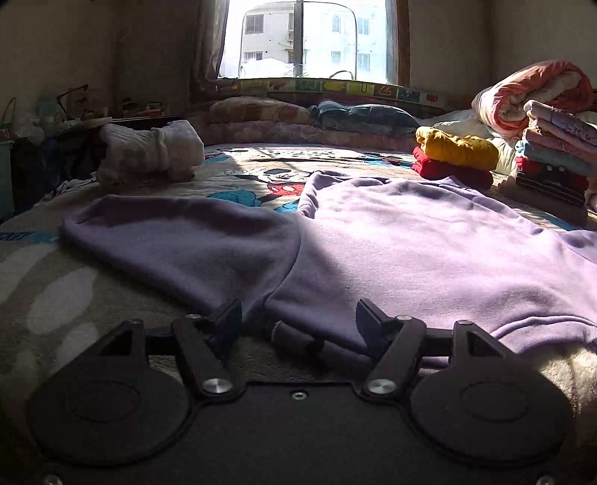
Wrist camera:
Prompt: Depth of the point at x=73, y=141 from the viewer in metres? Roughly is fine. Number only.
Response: 0.9

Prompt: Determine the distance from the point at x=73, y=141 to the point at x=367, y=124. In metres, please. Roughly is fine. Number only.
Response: 1.5

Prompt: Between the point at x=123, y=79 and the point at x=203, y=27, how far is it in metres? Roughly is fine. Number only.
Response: 0.8

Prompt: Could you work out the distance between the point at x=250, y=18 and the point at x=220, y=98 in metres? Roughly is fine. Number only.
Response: 0.7

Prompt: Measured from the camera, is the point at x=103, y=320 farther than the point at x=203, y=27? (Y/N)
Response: N

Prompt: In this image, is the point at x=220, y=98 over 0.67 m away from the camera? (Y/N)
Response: Y

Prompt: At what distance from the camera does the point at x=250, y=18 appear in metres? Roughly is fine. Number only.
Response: 1.5

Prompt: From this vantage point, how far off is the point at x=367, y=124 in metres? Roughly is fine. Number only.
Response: 1.3

